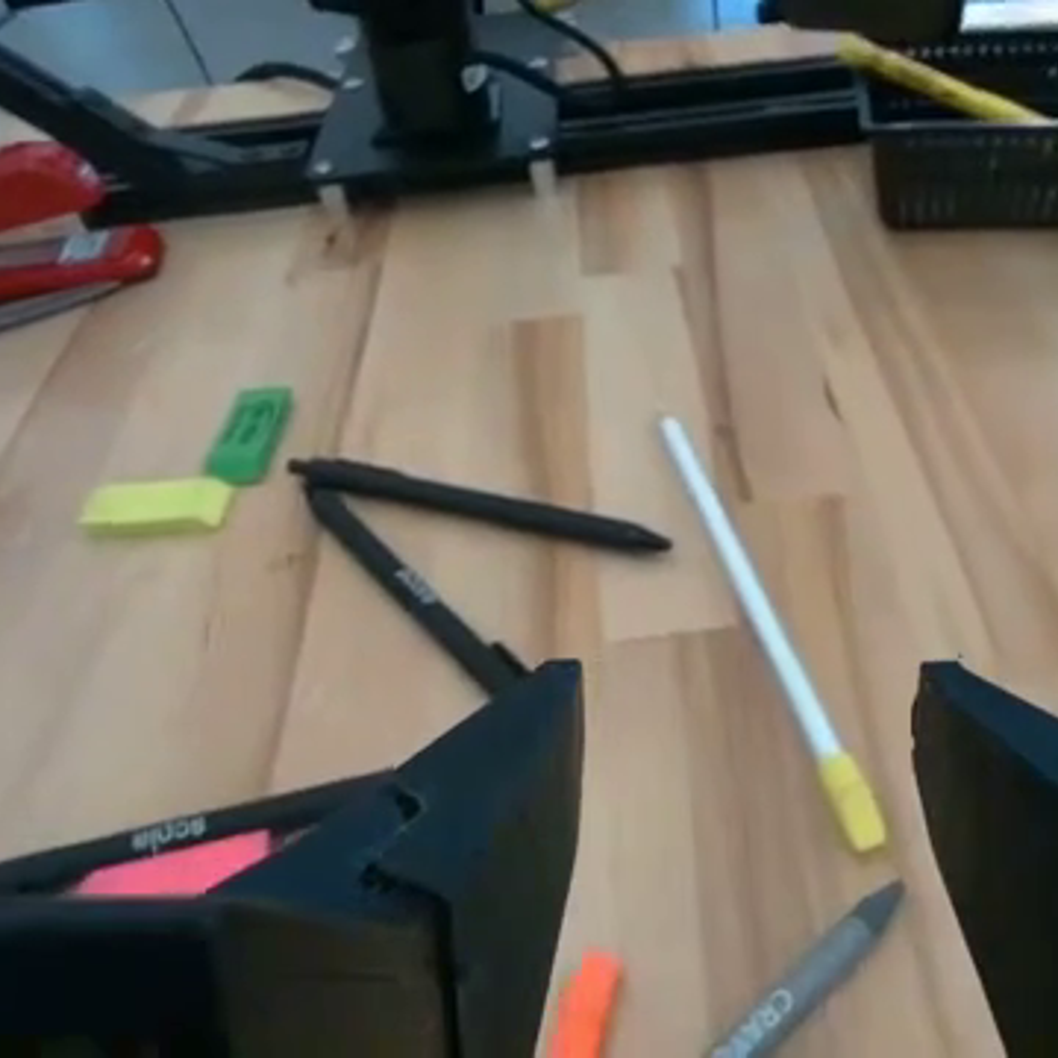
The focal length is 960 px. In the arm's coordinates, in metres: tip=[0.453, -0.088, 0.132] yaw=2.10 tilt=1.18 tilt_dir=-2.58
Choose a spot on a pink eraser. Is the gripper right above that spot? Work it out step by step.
Pink eraser: at (183, 871)
Spot straight below the gripper: below the image
Offset right in the image ≈ -0.140 m
Offset up in the image ≈ 0.048 m
Image right, in the arm's axes = (cos(yaw), sin(yaw)) = (cos(2.10), sin(2.10)) = (-0.505, 0.863)
Image up, in the arm's axes = (-sin(yaw), cos(yaw)) = (-0.863, -0.505)
Move = offset right × image right + offset up × image up = -0.140 × (-0.505, 0.863) + 0.048 × (-0.863, -0.505) = (0.029, -0.145) m
New position = tip + move = (0.453, -0.088) + (0.029, -0.145) = (0.482, -0.233) m
Length of the move = √(0.029² + (-0.145)²) = 0.148 m
Lined up (within 0.02 m)? 0.148 ≥ 0.02, so no
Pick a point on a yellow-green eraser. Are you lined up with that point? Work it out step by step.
Yellow-green eraser: at (136, 509)
Spot straight below the gripper: below the image
Offset right in the image ≈ -0.206 m
Offset up in the image ≈ 0.181 m
Image right, in the arm's axes = (cos(yaw), sin(yaw)) = (cos(2.10), sin(2.10)) = (-0.505, 0.863)
Image up, in the arm's axes = (-sin(yaw), cos(yaw)) = (-0.863, -0.505)
Move = offset right × image right + offset up × image up = -0.206 × (-0.505, 0.863) + 0.181 × (-0.863, -0.505) = (-0.052, -0.269) m
New position = tip + move = (0.453, -0.088) + (-0.052, -0.269) = (0.401, -0.357) m
Length of the move = √((-0.052)² + (-0.269)²) = 0.274 m
Lined up (within 0.02 m)? 0.274 ≥ 0.02, so no
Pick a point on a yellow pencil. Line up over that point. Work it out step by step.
Yellow pencil: at (965, 89)
Spot straight below the gripper: below the image
Offset right in the image ≈ 0.121 m
Offset up in the image ≈ 0.401 m
Image right, in the arm's axes = (cos(yaw), sin(yaw)) = (cos(2.10), sin(2.10)) = (-0.505, 0.863)
Image up, in the arm's axes = (-sin(yaw), cos(yaw)) = (-0.863, -0.505)
Move = offset right × image right + offset up × image up = 0.121 × (-0.505, 0.863) + 0.401 × (-0.863, -0.505) = (-0.407, -0.098) m
New position = tip + move = (0.453, -0.088) + (-0.407, -0.098) = (0.046, -0.186) m
Length of the move = √((-0.407)² + (-0.098)²) = 0.419 m
Lined up before moving (within 0.02 m)? 0.419 ≥ 0.02, so no
